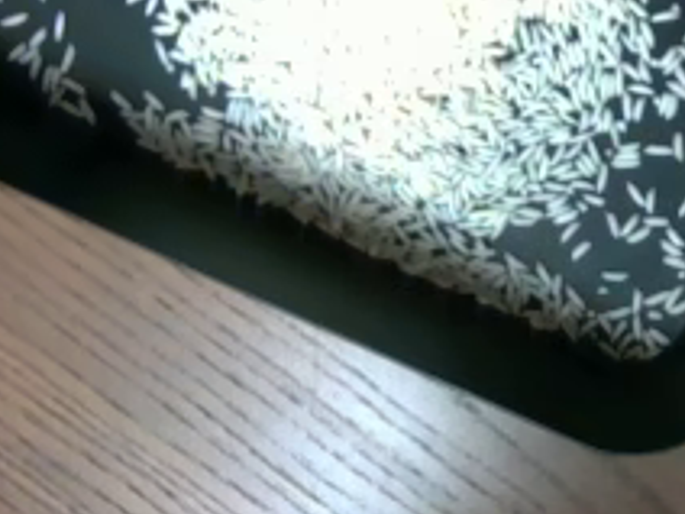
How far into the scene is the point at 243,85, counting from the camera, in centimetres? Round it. 27 centimetres.
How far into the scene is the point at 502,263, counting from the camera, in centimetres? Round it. 26 centimetres.
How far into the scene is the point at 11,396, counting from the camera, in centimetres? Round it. 31 centimetres.
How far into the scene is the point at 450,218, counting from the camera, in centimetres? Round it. 26 centimetres.
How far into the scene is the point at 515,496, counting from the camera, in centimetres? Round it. 28 centimetres.
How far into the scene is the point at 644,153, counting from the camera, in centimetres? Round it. 25 centimetres.
